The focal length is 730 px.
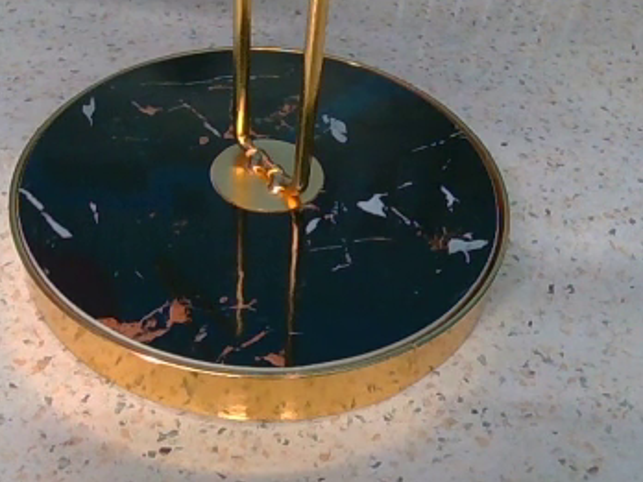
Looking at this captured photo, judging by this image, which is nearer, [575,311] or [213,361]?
[213,361]

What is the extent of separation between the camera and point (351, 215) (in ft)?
0.723

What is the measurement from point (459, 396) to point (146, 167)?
118mm

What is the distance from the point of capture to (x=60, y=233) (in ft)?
0.674

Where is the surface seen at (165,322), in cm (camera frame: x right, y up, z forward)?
(-4.0, -2.1, 18.7)

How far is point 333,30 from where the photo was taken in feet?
1.119

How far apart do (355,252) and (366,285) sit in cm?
1.3

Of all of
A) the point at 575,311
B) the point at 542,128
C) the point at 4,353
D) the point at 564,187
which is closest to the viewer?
the point at 4,353

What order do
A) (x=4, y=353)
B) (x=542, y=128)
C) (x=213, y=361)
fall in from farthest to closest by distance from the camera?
1. (x=542, y=128)
2. (x=4, y=353)
3. (x=213, y=361)

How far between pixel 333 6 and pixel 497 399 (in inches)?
8.97

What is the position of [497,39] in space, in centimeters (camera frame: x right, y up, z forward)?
(8.5, 9.7, 34.9)

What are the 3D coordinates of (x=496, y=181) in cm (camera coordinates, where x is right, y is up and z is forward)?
(5.7, 1.9, 23.7)

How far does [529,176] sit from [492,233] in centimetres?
6.6

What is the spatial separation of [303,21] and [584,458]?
23.7cm

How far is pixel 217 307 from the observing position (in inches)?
7.54

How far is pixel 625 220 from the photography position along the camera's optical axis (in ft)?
0.855

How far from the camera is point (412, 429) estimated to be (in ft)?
0.632

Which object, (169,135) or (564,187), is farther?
(564,187)

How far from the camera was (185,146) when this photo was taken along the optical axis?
238mm

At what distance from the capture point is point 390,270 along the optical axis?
0.674 ft

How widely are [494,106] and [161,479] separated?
207 millimetres

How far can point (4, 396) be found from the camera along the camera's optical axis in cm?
19.0

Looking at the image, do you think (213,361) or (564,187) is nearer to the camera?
(213,361)
